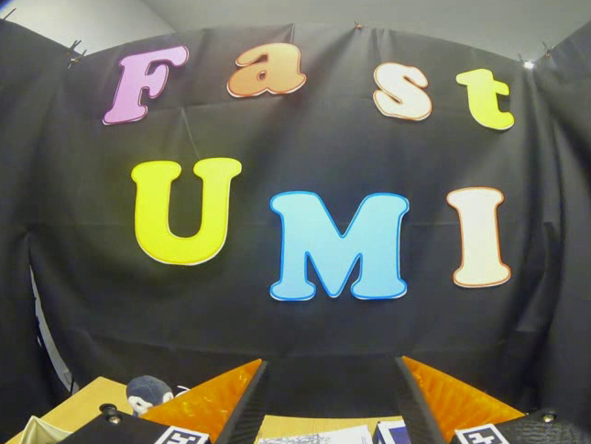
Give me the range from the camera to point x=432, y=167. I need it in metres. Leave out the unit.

0.719

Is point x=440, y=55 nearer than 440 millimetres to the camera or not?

nope

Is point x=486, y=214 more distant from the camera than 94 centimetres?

nope

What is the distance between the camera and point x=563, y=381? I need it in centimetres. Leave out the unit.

38.6

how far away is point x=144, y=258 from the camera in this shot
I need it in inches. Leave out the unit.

30.5

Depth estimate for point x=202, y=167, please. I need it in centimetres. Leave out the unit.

79.7

